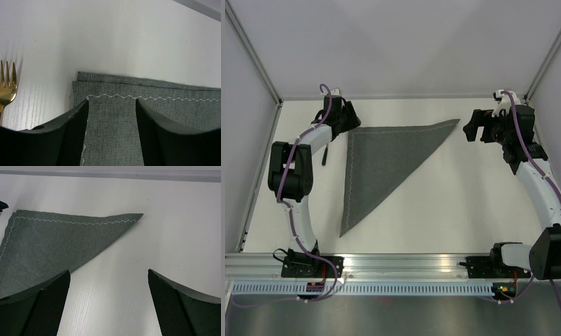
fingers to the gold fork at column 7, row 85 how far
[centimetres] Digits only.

13.1

